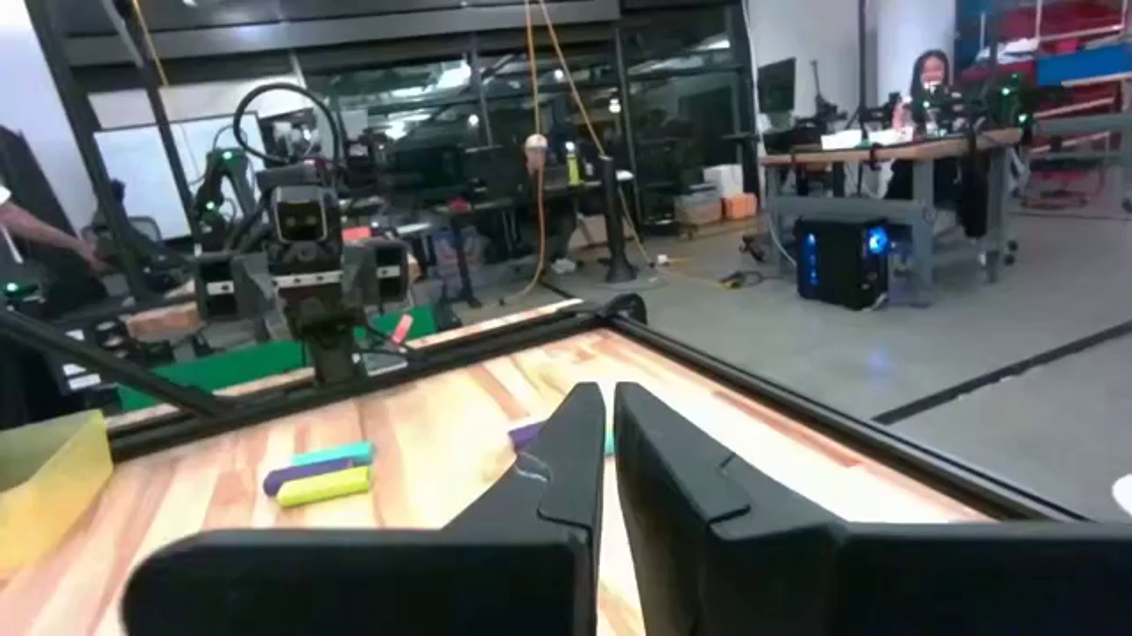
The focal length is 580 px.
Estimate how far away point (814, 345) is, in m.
2.79
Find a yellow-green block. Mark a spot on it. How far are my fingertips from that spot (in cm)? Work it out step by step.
Where the fingertips would meet: at (618, 410), depth ≈ 10.9 cm
Yellow-green block: at (347, 483), depth ≈ 49.6 cm
Forward = object depth − fingertip depth = 49.6 − 10.9 = 38.7 cm
Right of the fingertips ≈ -19.7 cm
Down from the fingertips ≈ 12.9 cm
Total distance = √(forward² + right² + down²) = √(38.7² + (-19.7)² + 12.9²) = 45.3 cm
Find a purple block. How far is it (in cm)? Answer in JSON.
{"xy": [305, 470], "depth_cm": 52.1}
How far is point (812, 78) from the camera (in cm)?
450.3
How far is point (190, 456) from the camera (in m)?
0.62
